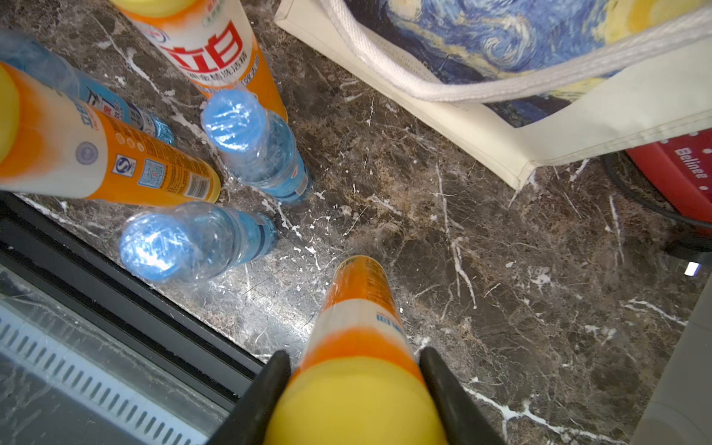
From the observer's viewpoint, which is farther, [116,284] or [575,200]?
[575,200]

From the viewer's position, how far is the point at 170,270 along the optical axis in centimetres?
12.2

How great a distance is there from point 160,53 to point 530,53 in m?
0.372

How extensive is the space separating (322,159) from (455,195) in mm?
171

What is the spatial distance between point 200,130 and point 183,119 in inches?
0.90

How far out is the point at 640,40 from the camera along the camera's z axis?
0.349 feet

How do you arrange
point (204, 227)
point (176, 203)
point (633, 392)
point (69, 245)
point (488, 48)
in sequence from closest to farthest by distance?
point (204, 227)
point (488, 48)
point (176, 203)
point (69, 245)
point (633, 392)

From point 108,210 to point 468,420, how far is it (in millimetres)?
375

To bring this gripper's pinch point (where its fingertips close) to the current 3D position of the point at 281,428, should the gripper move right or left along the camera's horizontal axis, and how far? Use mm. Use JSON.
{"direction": "left", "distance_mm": 18}

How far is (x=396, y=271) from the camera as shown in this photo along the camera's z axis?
30.2cm

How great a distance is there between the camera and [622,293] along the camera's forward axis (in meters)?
0.328

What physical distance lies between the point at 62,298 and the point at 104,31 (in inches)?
11.01

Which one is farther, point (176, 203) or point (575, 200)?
point (575, 200)

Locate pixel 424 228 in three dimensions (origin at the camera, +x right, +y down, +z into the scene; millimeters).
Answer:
(86, 9, 307)

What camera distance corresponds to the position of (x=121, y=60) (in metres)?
0.281

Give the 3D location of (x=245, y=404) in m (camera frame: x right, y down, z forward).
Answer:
(-0.029, 0.046, 0.067)

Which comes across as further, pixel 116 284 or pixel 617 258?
pixel 617 258

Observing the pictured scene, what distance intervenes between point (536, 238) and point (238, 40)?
369mm

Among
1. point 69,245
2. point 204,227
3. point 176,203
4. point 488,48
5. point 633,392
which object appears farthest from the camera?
point 633,392

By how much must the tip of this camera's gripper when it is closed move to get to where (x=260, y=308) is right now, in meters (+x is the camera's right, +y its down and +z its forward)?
(-0.109, 0.043, 0.191)

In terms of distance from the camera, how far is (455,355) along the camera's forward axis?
1.001 feet

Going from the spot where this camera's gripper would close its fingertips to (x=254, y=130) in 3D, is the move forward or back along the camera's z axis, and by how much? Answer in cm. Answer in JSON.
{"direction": "forward", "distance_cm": 3.3}

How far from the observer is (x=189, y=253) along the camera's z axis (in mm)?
124

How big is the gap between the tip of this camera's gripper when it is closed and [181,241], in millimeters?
98

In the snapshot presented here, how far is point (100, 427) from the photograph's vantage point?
266 millimetres

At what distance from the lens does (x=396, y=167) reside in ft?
1.005

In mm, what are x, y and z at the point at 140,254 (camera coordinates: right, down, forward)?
(-103, 15, 119)
